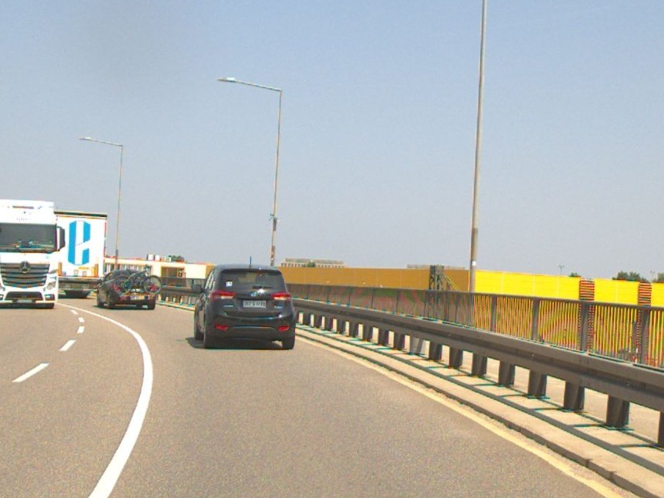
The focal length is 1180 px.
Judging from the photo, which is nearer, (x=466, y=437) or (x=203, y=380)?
(x=466, y=437)

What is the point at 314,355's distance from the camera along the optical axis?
67.0 ft

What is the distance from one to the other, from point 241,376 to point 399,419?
479cm

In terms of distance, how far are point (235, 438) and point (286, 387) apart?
4.46 m

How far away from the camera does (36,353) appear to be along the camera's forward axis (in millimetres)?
20272

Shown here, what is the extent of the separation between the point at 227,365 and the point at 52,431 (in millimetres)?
7613

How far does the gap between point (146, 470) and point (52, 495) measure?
100 cm

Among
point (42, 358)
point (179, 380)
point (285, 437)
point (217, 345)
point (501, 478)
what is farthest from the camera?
point (217, 345)

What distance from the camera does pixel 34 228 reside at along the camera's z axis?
149 feet

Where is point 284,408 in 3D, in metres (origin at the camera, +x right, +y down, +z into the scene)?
(-0.51, 1.64, 12.72)

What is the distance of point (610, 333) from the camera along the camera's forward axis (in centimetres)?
1892

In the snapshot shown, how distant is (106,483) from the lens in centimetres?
822

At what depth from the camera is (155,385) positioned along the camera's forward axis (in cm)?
1507

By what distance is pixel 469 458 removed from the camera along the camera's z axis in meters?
9.68

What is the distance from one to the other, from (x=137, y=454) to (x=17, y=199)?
122ft

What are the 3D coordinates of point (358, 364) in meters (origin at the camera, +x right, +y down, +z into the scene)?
(0.41, 1.73, 18.70)

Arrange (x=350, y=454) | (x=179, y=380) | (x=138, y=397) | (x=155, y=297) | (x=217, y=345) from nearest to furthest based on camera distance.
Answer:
(x=350, y=454) < (x=138, y=397) < (x=179, y=380) < (x=217, y=345) < (x=155, y=297)

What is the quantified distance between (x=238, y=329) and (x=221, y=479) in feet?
44.5

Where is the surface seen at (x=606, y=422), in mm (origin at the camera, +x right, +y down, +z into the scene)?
(2635, 1582, 11348)

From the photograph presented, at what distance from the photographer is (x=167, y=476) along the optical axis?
28.0 ft

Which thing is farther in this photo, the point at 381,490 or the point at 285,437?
the point at 285,437

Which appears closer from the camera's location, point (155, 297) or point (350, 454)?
point (350, 454)

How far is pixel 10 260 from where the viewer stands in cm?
4310
